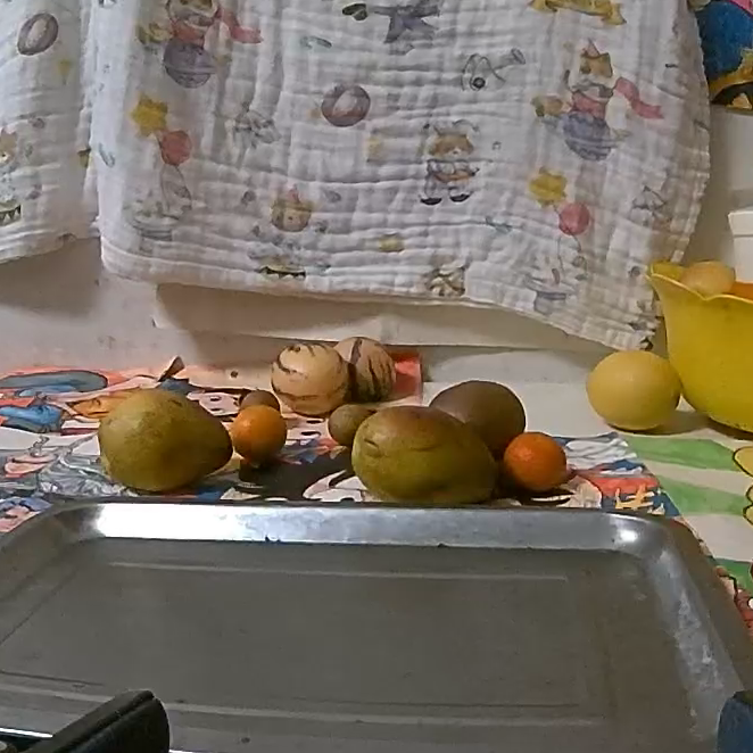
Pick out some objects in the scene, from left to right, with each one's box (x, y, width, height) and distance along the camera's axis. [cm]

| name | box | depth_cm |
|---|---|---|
| green mango | [99, 388, 133, 106] | 42.6 |
| small orange fruit | [229, 404, 59, 62] | 48.4 |
| green mango | [351, 406, 146, 99] | 40.2 |
| small orange fruit | [502, 432, 68, 62] | 44.6 |
| yellow round fruit | [587, 350, 94, 82] | 54.8 |
| yellow round fruit | [679, 260, 58, 36] | 57.3 |

